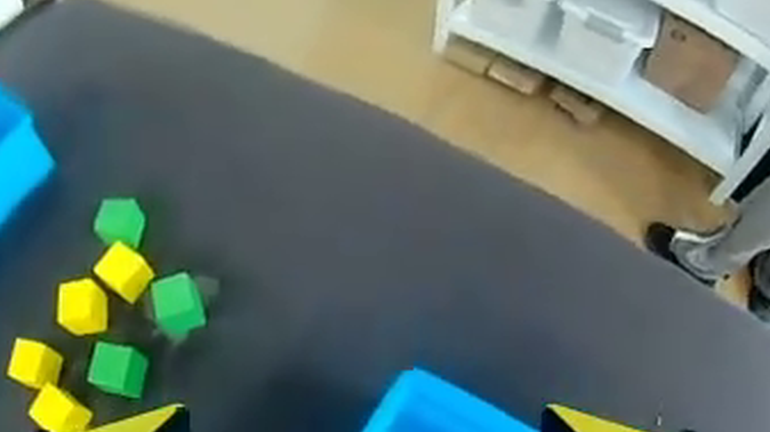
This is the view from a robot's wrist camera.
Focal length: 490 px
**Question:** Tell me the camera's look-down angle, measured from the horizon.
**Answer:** 56 degrees.

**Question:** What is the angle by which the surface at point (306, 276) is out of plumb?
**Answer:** 90 degrees.

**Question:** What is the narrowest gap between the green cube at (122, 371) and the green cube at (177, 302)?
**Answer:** 0.023 m.

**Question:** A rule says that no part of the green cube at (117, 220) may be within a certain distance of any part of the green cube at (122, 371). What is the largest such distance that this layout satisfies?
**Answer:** 0.087 m.

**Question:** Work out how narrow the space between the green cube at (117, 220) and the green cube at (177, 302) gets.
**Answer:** 0.054 m.

